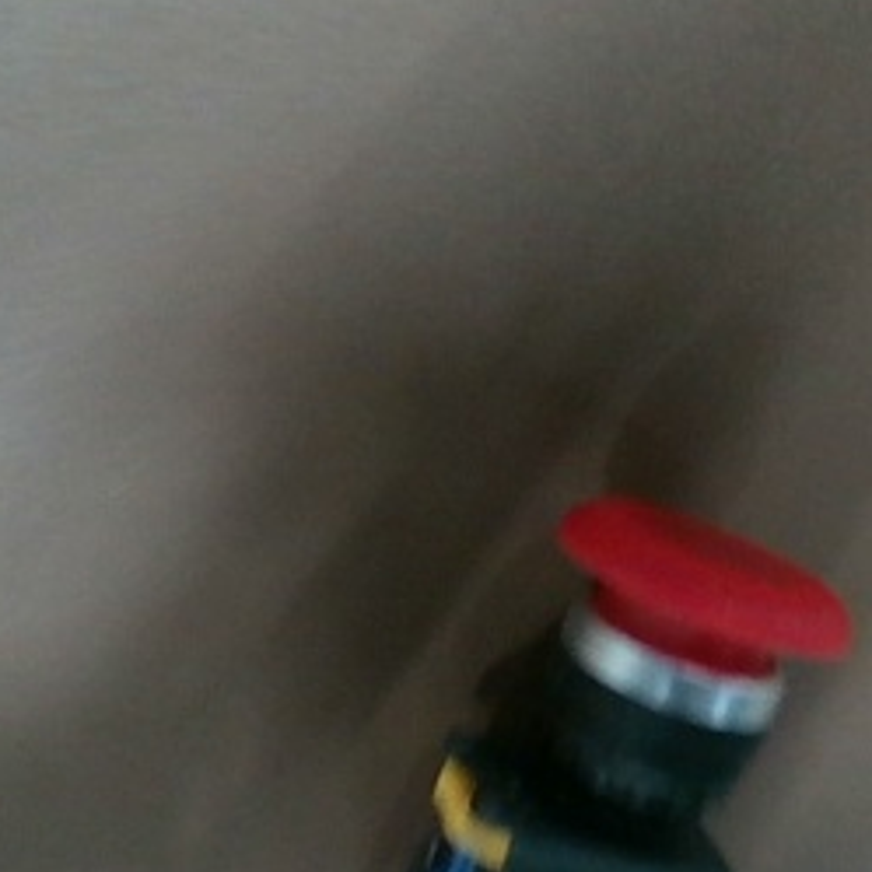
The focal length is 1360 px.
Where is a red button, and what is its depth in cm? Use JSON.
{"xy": [688, 586], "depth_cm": 16.4}
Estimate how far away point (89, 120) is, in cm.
16.3
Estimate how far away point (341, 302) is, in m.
0.18
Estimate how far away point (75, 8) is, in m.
0.16
